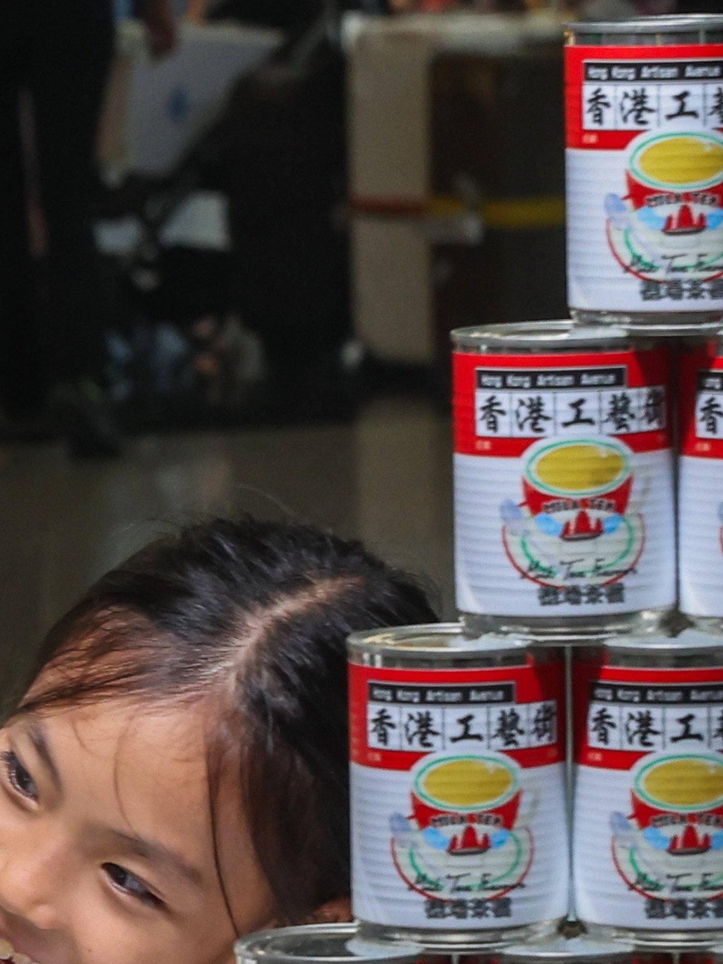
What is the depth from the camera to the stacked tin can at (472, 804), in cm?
197.9
